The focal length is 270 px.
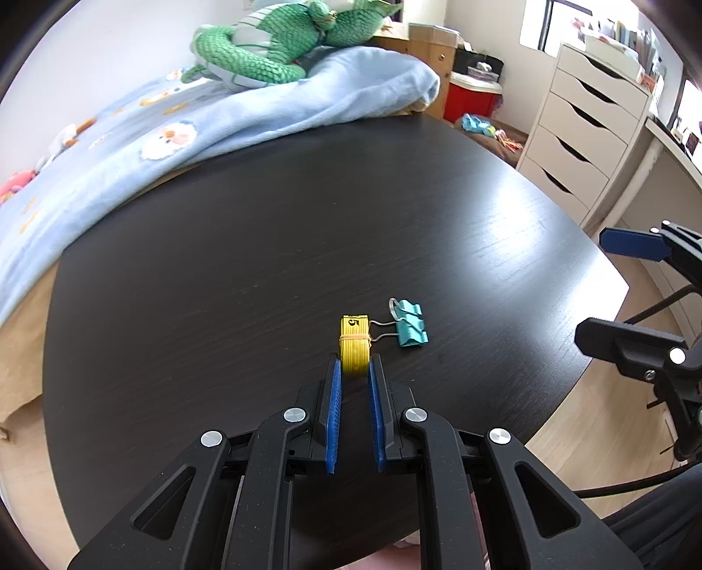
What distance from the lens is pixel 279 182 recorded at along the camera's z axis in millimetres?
236

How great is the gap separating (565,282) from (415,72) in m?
0.349

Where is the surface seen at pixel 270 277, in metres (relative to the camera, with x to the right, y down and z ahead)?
(-0.057, -0.014, 0.176)

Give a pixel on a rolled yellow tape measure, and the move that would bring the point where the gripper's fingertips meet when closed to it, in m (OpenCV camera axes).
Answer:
(354,347), offset (0.000, -0.013, -0.015)

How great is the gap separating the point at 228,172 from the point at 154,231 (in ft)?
0.340

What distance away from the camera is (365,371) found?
11.7cm

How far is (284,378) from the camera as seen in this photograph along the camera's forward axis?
0.140m

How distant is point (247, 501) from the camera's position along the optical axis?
0.145ft

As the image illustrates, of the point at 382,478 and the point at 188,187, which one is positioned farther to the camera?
the point at 188,187

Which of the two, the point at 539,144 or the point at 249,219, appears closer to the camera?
the point at 249,219

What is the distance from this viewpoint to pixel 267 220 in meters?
0.206

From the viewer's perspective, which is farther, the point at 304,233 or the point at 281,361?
the point at 304,233

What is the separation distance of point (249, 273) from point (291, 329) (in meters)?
0.055

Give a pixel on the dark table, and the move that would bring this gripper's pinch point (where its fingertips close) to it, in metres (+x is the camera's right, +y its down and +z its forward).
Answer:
(263, 246), offset (-0.067, -0.073, 0.060)

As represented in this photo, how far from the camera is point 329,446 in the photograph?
0.233 ft

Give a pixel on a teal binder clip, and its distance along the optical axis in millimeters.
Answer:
(410, 327), 149 millimeters

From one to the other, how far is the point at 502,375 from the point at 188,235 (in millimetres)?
260

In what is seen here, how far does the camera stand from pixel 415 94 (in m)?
0.306

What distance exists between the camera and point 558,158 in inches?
25.29

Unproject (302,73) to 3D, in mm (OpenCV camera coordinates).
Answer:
(-88, -382, 335)
